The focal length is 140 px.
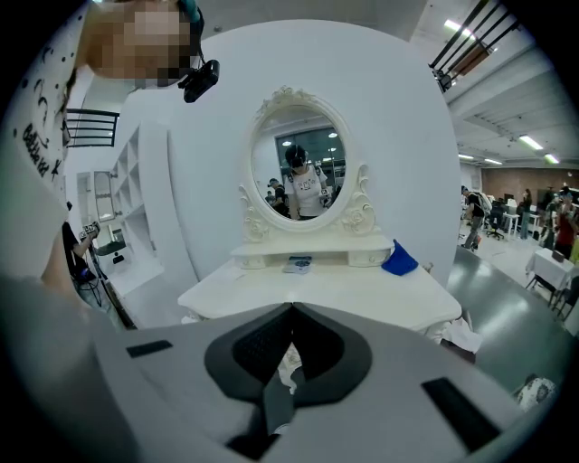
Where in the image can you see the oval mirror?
(306, 163)

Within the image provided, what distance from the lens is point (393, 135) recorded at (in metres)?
0.449

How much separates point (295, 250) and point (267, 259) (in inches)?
6.40

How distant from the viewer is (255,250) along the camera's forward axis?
65.6cm

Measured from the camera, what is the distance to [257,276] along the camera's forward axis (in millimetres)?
585

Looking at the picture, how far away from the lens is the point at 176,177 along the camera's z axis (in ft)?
2.706

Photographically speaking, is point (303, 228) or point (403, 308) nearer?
point (403, 308)

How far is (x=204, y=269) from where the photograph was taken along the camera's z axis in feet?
3.221

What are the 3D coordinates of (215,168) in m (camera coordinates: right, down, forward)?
(-0.453, -0.398, 0.715)

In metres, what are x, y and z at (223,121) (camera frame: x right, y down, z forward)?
(-0.394, -0.665, 0.619)

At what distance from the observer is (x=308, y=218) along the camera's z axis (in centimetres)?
66.0

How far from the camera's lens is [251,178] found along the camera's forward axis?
25.78 inches

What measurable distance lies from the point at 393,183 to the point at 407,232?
0.812 ft

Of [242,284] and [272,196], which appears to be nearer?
[242,284]

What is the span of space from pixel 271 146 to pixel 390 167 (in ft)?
1.856

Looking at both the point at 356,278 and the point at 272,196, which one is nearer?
the point at 356,278

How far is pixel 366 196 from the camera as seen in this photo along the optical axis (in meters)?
0.543

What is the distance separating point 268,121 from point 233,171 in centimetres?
31.9
